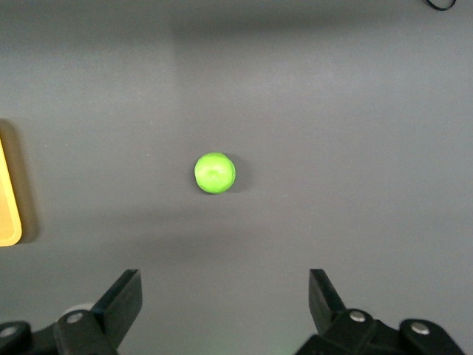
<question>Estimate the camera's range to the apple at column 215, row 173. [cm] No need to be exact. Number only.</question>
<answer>52</answer>
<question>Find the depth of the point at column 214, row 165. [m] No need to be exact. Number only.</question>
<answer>0.52</answer>
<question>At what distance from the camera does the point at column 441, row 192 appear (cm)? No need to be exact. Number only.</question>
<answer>59</answer>
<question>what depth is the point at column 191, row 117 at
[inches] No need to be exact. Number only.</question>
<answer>22</answer>
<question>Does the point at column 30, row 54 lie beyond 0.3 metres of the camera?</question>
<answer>yes</answer>
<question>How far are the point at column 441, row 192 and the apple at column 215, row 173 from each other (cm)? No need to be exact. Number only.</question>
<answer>47</answer>
